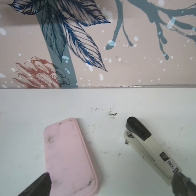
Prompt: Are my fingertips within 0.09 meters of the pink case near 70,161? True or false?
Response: False.

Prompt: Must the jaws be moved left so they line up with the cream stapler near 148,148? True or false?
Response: False.

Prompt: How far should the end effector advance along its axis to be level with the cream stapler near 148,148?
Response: Around 13.4 centimeters to go.

